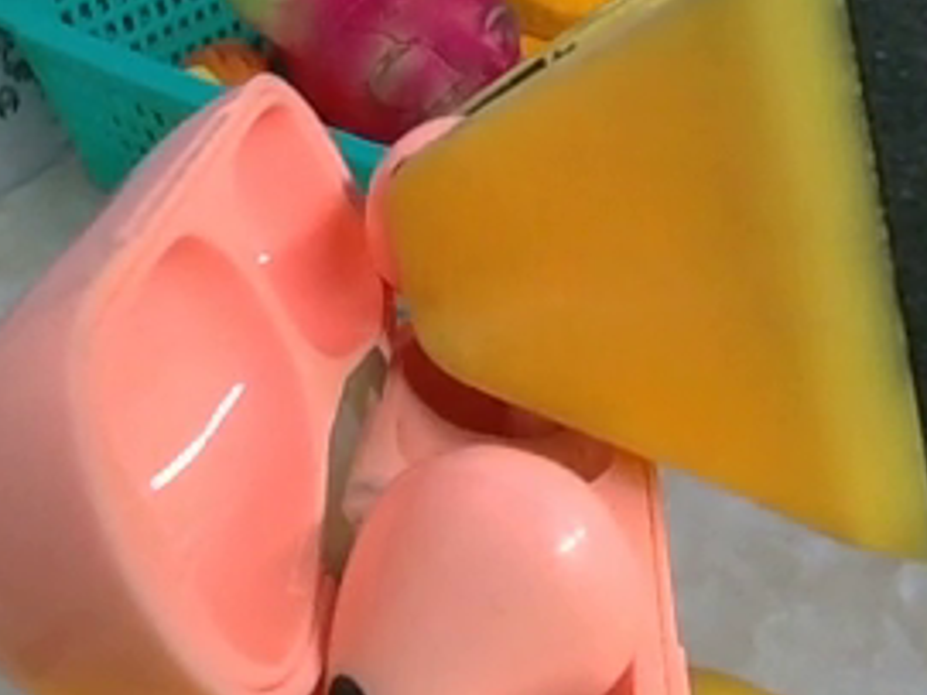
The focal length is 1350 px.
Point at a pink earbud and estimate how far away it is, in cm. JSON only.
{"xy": [490, 594], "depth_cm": 6.1}
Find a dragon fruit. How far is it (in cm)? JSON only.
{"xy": [398, 29], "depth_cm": 56.2}
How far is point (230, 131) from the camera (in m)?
0.08
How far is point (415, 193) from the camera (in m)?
0.09
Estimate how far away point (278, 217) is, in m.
0.09
